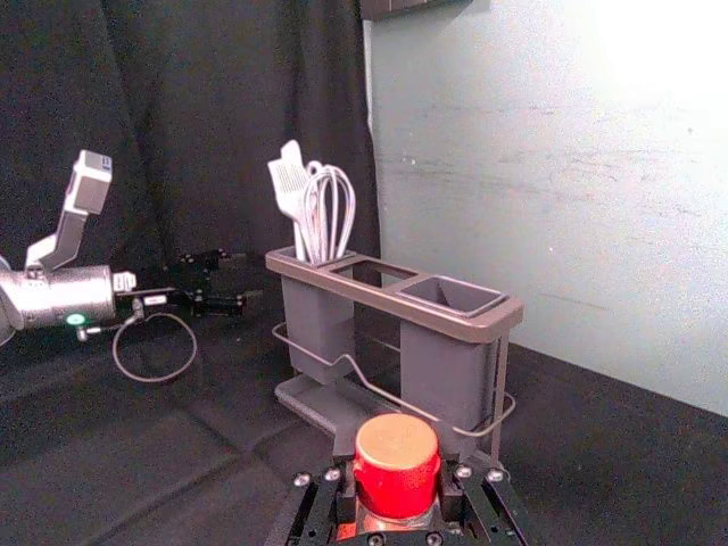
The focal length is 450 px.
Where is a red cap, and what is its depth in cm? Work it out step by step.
Position in the image: (398, 457)
Opposite edges: (354, 466), (439, 466)
Size in the image = 439 - 354 = 85 px
Real size ≈ 2.6 cm
Distance from the camera = focal length * real size / size in the image = 450 * 2.6 / 85 = 13.8 cm
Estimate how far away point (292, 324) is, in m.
0.43
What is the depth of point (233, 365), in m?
0.54
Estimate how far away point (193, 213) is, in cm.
90.4
